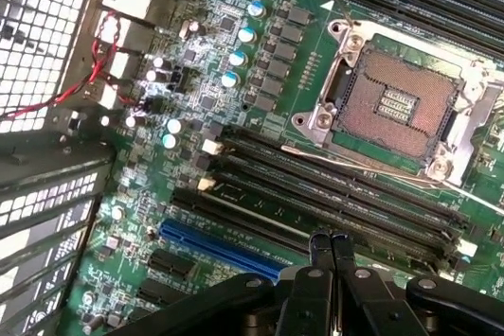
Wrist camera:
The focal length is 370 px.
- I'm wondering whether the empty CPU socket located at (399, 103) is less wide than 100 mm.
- Yes
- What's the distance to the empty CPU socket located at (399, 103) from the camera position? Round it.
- 0.21 m
